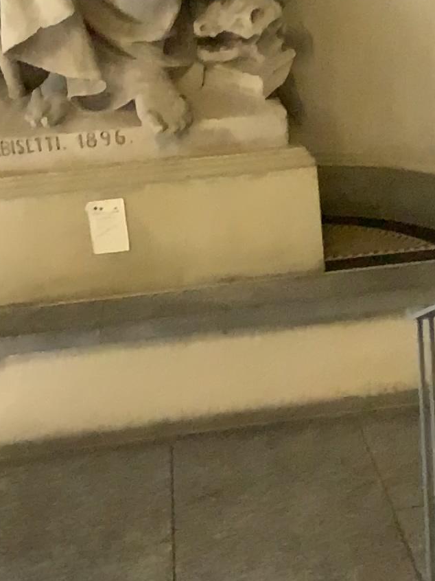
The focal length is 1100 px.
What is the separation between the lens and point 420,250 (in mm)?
4507

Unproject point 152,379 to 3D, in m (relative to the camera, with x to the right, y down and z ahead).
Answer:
(-0.24, 0.32, 4.12)

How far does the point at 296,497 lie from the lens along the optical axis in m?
3.68

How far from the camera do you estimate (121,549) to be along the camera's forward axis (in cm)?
351

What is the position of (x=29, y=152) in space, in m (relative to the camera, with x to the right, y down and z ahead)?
(-0.70, -0.52, 4.12)

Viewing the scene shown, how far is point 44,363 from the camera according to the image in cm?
403

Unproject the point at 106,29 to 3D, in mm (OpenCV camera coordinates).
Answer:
(-412, -964, 4016)

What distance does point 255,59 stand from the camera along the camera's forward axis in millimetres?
4163

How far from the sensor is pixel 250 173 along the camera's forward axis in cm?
411

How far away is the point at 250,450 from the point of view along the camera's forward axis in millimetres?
4013

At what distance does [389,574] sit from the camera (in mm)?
3226

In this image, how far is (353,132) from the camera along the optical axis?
16.1 ft
